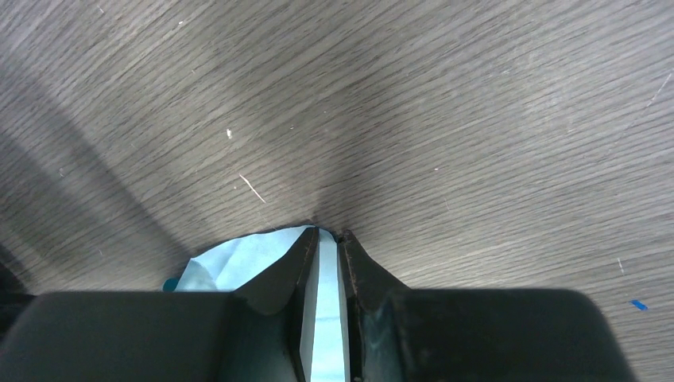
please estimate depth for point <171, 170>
15.0 cm.
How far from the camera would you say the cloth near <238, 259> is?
16.7 cm.
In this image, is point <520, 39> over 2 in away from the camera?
Yes.
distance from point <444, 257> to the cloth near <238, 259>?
9.5 cm.
